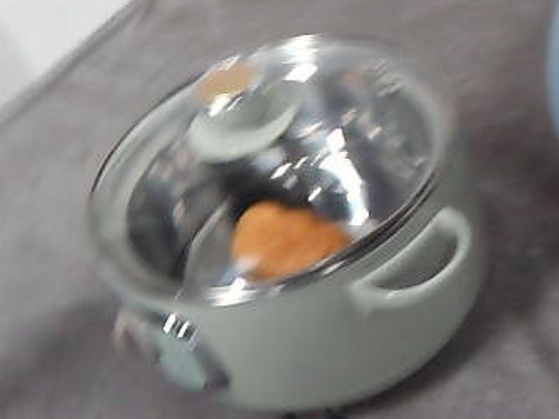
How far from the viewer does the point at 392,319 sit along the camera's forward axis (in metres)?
0.411

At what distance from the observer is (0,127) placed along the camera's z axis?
928mm

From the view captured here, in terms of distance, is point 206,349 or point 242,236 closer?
point 206,349

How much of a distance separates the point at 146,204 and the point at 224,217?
62mm

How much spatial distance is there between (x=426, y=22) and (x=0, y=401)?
1.762ft

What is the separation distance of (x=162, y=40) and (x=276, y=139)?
0.558 m

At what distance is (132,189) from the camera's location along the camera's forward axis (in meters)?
0.525

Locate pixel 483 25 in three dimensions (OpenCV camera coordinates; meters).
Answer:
(0.199, -0.179, 0.743)

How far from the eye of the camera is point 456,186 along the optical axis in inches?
16.91

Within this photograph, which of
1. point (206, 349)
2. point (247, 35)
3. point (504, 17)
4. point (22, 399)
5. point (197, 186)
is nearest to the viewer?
point (206, 349)

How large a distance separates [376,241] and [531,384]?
5.81 inches

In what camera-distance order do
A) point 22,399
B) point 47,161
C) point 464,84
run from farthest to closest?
1. point 47,161
2. point 464,84
3. point 22,399

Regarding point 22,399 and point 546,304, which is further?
point 22,399

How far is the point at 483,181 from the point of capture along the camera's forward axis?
59.0 centimetres

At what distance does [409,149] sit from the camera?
1.573 feet

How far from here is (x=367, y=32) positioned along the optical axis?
2.651 feet

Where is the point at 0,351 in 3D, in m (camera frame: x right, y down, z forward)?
(-0.233, 0.119, 0.638)

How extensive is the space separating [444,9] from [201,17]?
12.73 inches

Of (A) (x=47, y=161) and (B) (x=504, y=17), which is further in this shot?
(A) (x=47, y=161)

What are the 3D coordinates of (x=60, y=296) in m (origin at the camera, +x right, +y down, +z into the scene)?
(-0.190, 0.076, 0.664)

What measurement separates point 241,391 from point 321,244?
0.102 meters

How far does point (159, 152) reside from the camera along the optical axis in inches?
21.27

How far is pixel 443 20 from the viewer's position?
775mm
